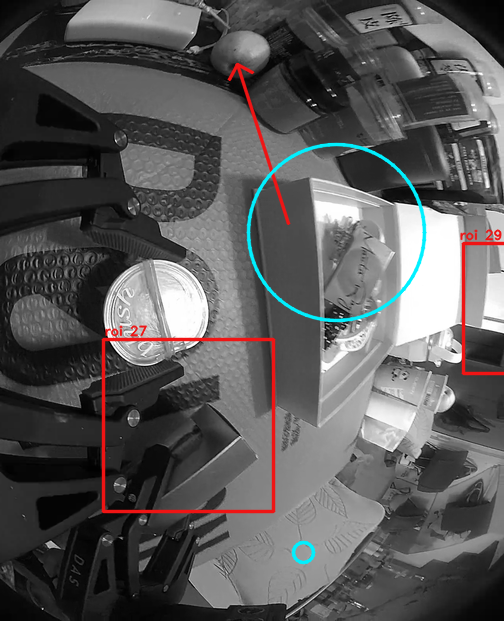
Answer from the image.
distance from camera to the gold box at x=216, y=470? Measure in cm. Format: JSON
{"value_cm": 11.9}

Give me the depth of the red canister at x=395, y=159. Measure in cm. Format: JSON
{"value_cm": 20.8}

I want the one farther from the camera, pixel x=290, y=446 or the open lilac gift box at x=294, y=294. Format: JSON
{"value": "pixel x=290, y=446"}

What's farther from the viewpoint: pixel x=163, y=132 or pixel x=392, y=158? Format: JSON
{"value": "pixel x=392, y=158"}

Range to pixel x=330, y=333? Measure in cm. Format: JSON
{"value_cm": 24.5}

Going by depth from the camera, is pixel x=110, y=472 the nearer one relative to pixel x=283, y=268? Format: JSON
{"value": true}

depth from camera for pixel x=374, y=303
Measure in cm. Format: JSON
{"value_cm": 27.7}

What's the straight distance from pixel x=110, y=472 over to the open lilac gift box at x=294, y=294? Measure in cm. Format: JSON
{"value_cm": 17.0}

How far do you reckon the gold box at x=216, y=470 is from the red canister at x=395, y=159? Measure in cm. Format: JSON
{"value_cm": 36.4}

